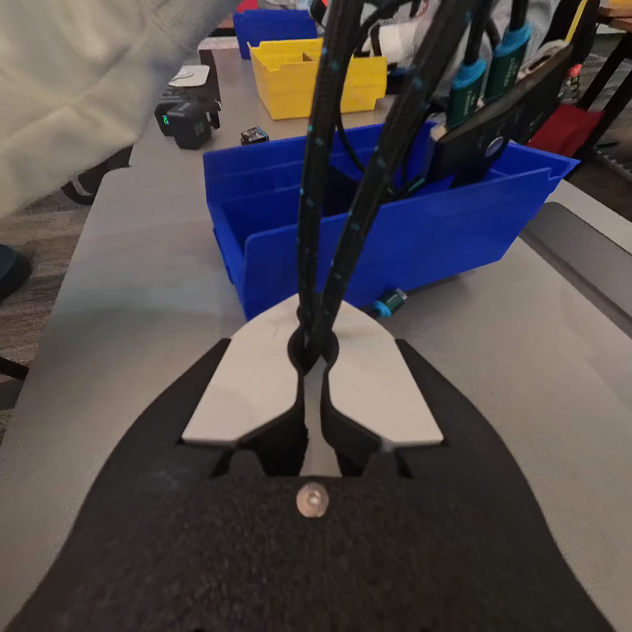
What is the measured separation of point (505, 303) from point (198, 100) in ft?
2.18

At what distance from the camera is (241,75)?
842 mm

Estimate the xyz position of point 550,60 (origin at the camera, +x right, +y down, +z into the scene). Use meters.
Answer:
(0.151, -0.165, 0.171)

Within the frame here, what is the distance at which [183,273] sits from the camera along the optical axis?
320 millimetres

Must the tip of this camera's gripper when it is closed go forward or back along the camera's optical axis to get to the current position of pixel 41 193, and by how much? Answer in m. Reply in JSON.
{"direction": "forward", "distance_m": 0.074}

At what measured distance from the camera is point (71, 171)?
8.56 inches

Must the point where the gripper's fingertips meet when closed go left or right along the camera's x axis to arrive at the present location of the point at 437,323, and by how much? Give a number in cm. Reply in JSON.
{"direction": "right", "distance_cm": 13.0}

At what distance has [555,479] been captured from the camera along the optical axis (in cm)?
19.9

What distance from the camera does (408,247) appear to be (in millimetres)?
218

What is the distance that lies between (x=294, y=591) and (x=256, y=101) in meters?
0.91

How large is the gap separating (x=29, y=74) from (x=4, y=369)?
64.1cm

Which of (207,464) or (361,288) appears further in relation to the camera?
(361,288)

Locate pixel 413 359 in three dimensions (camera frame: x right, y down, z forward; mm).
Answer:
(32, 14, 87)

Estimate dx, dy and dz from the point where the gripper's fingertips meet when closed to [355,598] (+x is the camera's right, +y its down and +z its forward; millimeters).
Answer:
(6, 51, -105)

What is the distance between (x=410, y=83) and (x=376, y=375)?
0.07 metres

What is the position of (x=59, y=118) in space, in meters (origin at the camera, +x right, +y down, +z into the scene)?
(-0.184, -0.142, 0.191)

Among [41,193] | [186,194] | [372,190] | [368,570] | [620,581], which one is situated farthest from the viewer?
[186,194]

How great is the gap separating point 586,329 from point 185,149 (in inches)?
26.99

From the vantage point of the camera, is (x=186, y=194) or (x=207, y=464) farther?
(x=186, y=194)

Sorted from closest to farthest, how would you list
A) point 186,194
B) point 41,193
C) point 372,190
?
point 372,190 → point 41,193 → point 186,194

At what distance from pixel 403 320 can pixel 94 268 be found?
37.0cm

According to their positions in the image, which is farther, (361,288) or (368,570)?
(361,288)

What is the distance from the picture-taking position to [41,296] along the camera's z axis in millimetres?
1156

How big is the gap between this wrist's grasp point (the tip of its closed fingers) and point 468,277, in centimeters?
25.8

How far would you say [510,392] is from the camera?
0.24 m

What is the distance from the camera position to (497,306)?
0.967ft

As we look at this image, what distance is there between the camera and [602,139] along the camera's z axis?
213.6 cm
